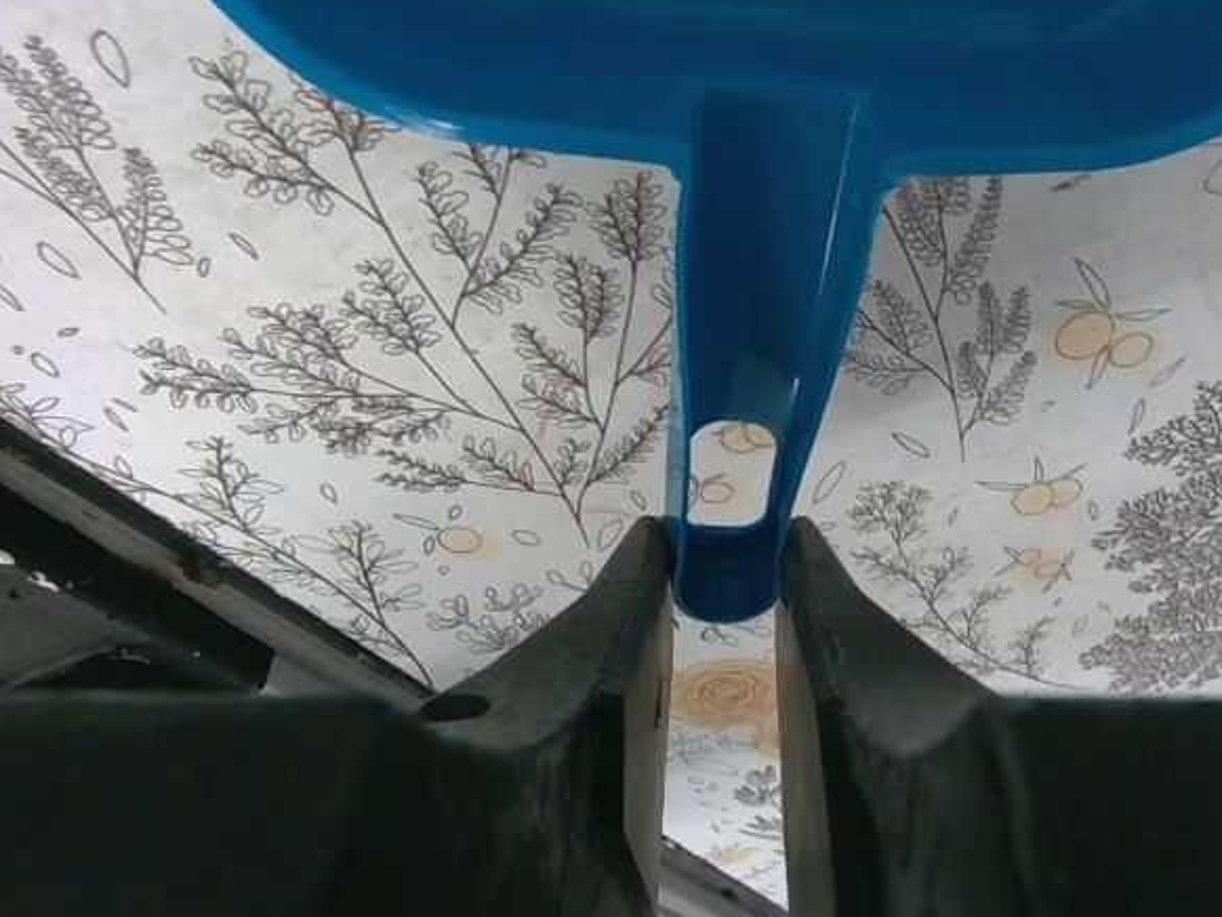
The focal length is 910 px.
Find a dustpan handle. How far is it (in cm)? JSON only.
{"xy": [785, 186], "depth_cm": 9.4}
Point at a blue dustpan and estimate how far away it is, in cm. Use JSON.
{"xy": [804, 53], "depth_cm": 9.3}
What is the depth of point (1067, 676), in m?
0.26
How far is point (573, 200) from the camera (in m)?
0.13
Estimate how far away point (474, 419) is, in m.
0.17
